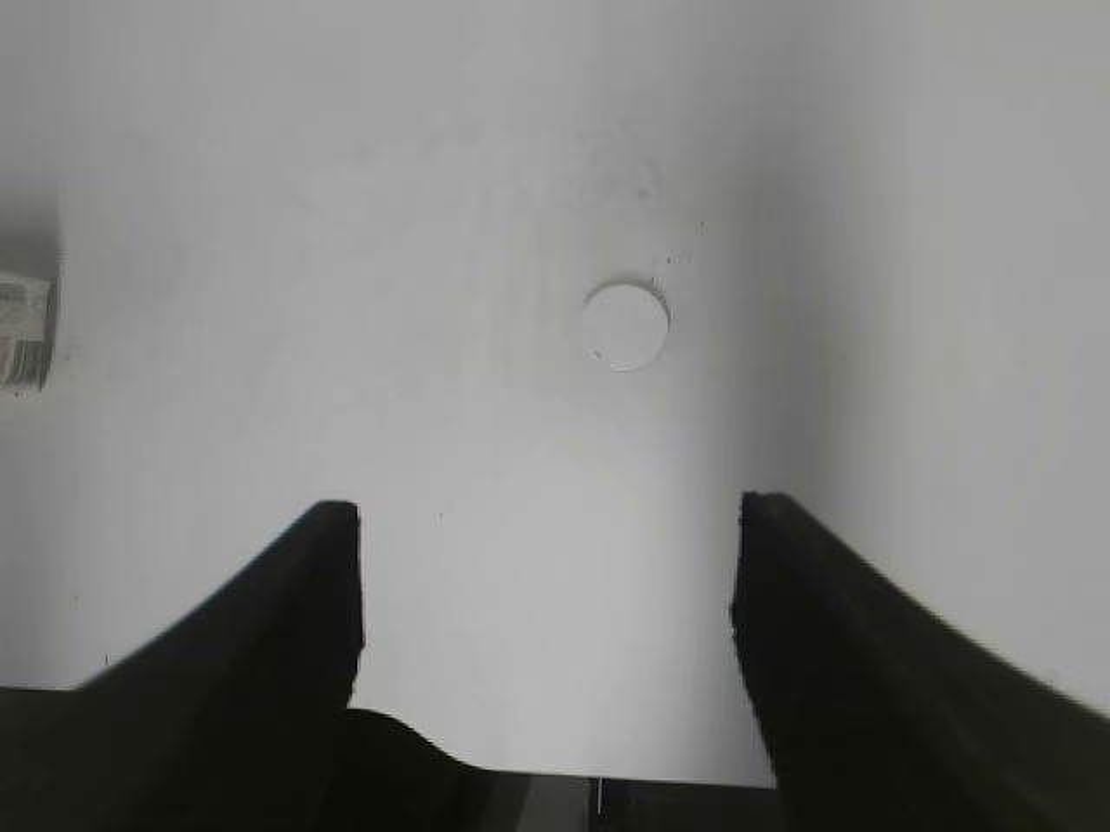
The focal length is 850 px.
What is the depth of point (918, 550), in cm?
36.7
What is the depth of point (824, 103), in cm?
36.8
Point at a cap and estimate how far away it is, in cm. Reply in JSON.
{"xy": [625, 325], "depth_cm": 37.5}
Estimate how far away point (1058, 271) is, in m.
0.360
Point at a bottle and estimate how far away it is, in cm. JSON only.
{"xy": [25, 333], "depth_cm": 38.8}
